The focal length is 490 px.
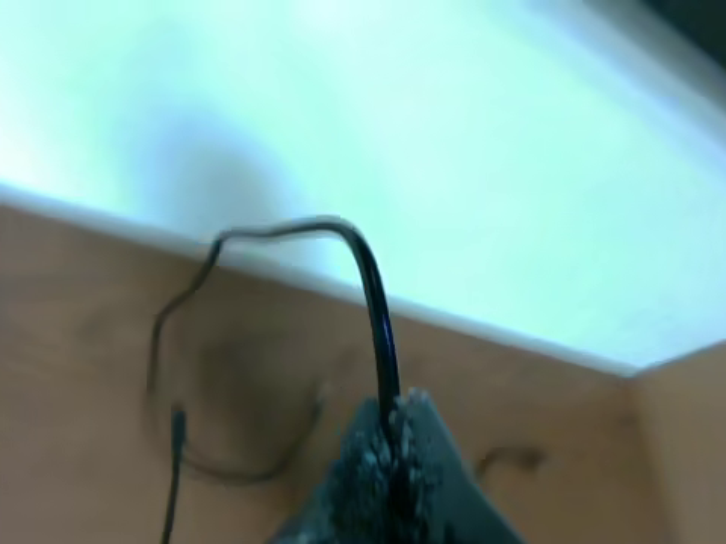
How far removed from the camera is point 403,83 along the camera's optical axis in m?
0.338

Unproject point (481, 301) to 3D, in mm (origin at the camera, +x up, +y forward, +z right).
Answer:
(-36, 593, 145)

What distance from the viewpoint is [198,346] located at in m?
0.469

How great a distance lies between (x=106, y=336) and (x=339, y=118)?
0.903ft

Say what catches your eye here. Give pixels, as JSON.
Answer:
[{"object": "lifted black cable", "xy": [375, 302]}]

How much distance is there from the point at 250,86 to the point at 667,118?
12.62 inches

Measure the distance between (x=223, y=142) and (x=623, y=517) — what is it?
0.682m

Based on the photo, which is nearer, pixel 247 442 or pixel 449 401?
pixel 247 442

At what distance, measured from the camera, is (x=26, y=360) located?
15.58 inches

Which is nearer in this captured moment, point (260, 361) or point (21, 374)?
point (21, 374)

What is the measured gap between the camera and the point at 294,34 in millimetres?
310

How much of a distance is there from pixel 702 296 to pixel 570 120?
38.8 cm

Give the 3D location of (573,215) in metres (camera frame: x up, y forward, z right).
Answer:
(0.054, 0.459, 0.202)

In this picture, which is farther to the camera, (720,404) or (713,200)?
(720,404)

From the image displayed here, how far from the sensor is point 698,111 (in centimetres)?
37.2

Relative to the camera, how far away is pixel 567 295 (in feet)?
1.912

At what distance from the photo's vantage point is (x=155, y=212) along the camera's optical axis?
450mm

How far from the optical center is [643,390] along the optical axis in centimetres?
78.7
